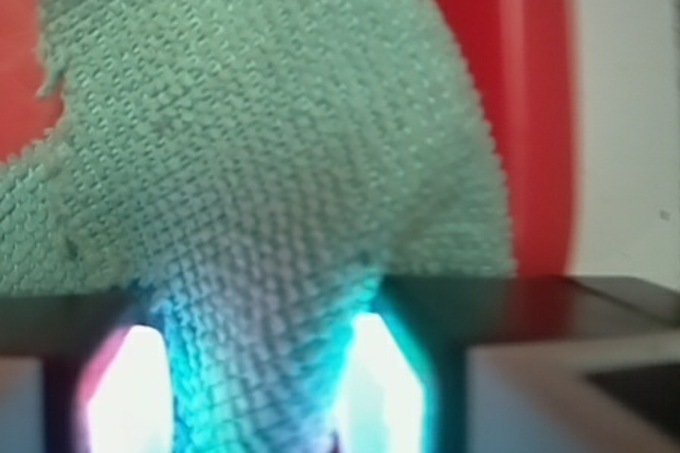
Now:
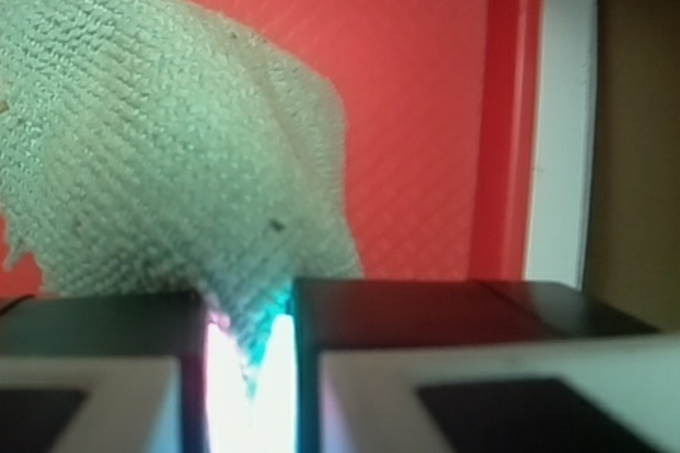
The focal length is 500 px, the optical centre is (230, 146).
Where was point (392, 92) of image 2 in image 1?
out of view
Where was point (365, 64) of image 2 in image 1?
out of view
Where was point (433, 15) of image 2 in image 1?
out of view
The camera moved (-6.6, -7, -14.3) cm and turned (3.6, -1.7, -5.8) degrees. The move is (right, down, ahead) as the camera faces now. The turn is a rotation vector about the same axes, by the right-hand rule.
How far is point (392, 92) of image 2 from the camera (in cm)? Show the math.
Same point in image 1: out of view, so can't triangulate
Estimated depth ~ 22.0 cm
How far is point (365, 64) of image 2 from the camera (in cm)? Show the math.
Same point in image 1: out of view, so can't triangulate
Estimated depth ~ 21.9 cm
